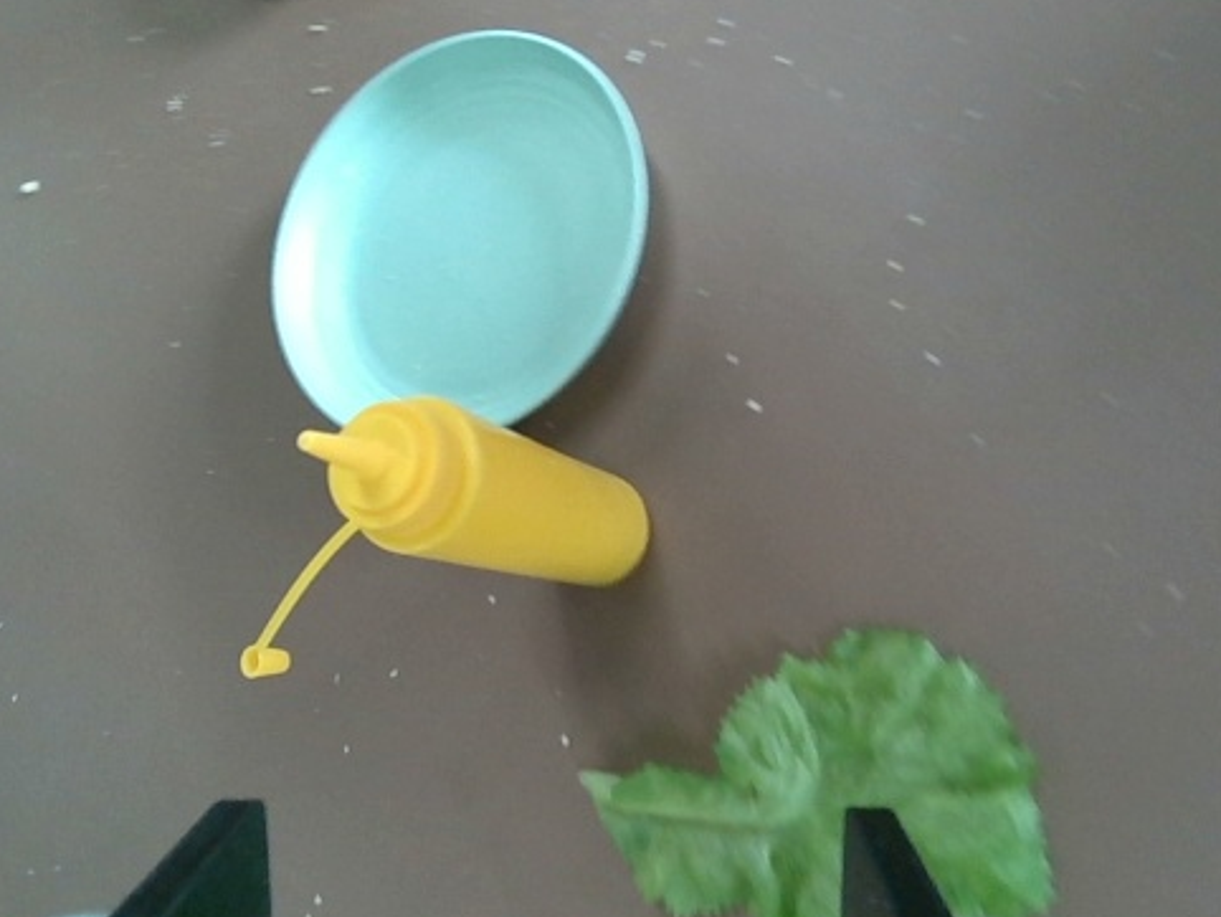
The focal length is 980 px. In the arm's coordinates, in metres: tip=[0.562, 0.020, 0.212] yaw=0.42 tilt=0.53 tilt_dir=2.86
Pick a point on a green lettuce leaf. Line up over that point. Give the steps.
Green lettuce leaf: at (880, 723)
Where the gripper would land: (837, 749)
Offset right in the image ≈ 0.016 m
Offset up in the image ≈ 0.008 m
Image right, in the arm's axes = (cos(yaw), sin(yaw)) = (cos(0.42), sin(0.42)) = (0.913, 0.408)
Image up, in the arm's axes = (-sin(yaw), cos(yaw)) = (-0.408, 0.913)
Move = offset right × image right + offset up × image up = 0.016 × (0.913, 0.408) + 0.008 × (-0.408, 0.913) = (0.011, 0.014) m
New position = tip + move = (0.562, 0.020) + (0.011, 0.014) = (0.573, 0.034) m
Length of the move = √(0.011² + 0.014²) = 0.018 m
Lined up before the move (within 0.02 m)? 0.018 < 0.02, so yes
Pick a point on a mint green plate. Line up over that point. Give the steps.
Mint green plate: at (462, 226)
Where the gripper would land: (837, 749)
Offset right in the image ≈ -0.164 m
Offset up in the image ≈ 0.239 m
Image right, in the arm's axes = (cos(yaw), sin(yaw)) = (cos(0.42), sin(0.42)) = (0.913, 0.408)
Image up, in the arm's axes = (-sin(yaw), cos(yaw)) = (-0.408, 0.913)
Move = offset right × image right + offset up × image up = -0.164 × (0.913, 0.408) + 0.239 × (-0.408, 0.913) = (-0.247, 0.151) m
New position = tip + move = (0.562, 0.020) + (-0.247, 0.151) = (0.315, 0.171) m
Length of the move = √((-0.247)² + 0.151²) = 0.289 m
Lined up before the move (within 0.02 m)? 0.289 ≥ 0.02, so no
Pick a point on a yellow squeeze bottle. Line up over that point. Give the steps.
Yellow squeeze bottle: at (434, 482)
Where the gripper would land: (837, 749)
Offset right in the image ≈ -0.076 m
Offset up in the image ≈ 0.079 m
Image right, in the arm's axes = (cos(yaw), sin(yaw)) = (cos(0.42), sin(0.42)) = (0.913, 0.408)
Image up, in the arm's axes = (-sin(yaw), cos(yaw)) = (-0.408, 0.913)
Move = offset right × image right + offset up × image up = -0.076 × (0.913, 0.408) + 0.079 × (-0.408, 0.913) = (-0.102, 0.041) m
New position = tip + move = (0.562, 0.020) + (-0.102, 0.041) = (0.460, 0.061) m
Length of the move = √((-0.102)² + 0.041²) = 0.110 m
Lined up before the move (within 0.02 m)? 0.110 ≥ 0.02, so no
